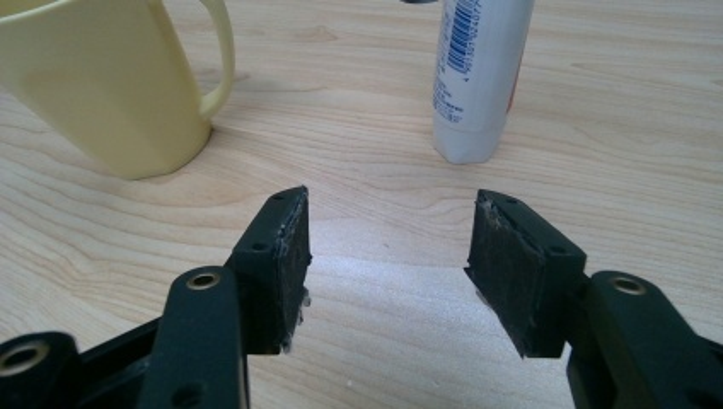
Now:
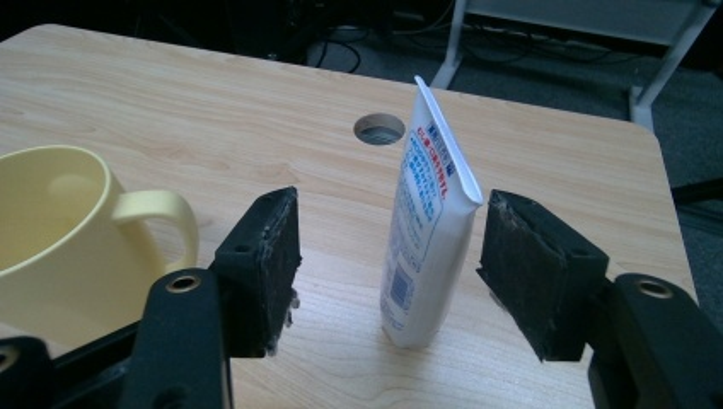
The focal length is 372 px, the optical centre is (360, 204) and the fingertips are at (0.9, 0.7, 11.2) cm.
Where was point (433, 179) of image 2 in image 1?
out of view
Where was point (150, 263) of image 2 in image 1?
[187, 85]
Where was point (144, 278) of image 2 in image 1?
[182, 104]
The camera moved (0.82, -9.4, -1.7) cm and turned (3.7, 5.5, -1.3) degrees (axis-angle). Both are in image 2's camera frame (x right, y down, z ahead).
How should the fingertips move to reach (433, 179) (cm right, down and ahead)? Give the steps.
In image 1: out of view, so can't triangulate
Depth ≈ 12.5 cm
Right of the camera = (x - centre x) × depth / focal length = (433 - 360) × 12.5 / 372 = 2.5 cm
Down from the camera = (y - centre y) × depth / focal length = (179 - 204) × 12.5 / 372 = -0.8 cm
From the fingertips = (right, down, depth) - fingertips = (2.5, -0.8, 12.5) - (0.9, 0.7, 11.2) = (1.6, -1.5, 1.3) cm
Between the fingers? no
